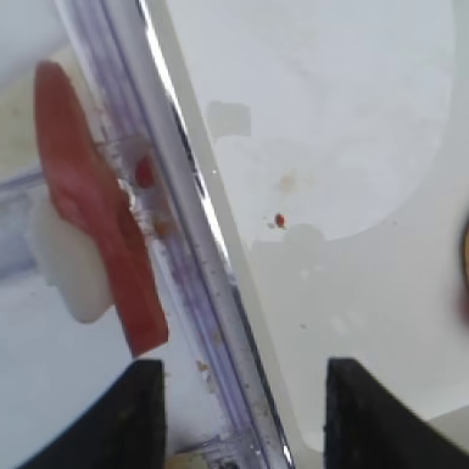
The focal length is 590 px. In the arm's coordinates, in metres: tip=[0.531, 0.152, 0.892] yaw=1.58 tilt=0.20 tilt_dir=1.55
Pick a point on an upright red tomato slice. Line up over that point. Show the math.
Upright red tomato slice: at (130, 271)
Where the gripper would land: (183, 228)
Error right in the picture ~ -0.021 m
Error up in the picture ~ 0.008 m (measured in the arm's xy plane; from this camera angle, the point appears below the landing spot)
Picture right, in the arm's axes = (cos(yaw), sin(yaw)) = (cos(1.58), sin(1.58)) = (-0.009, 1.000)
Picture up, in the arm's axes = (-sin(yaw), cos(yaw)) = (-1.000, -0.009)
Move = error right * picture right + error up * picture up = -0.021 * (-0.009, 1.000) + 0.008 * (-1.000, -0.009) = (-0.008, -0.021) m
New position = tip + move = (0.531, 0.152) + (-0.008, -0.021) = (0.523, 0.131) m
Length of the move = sqrt((-0.008)**2 + (-0.021)**2) = 0.022 m
Lined up already (within 0.02 m)? 0.022 >= 0.02, so no
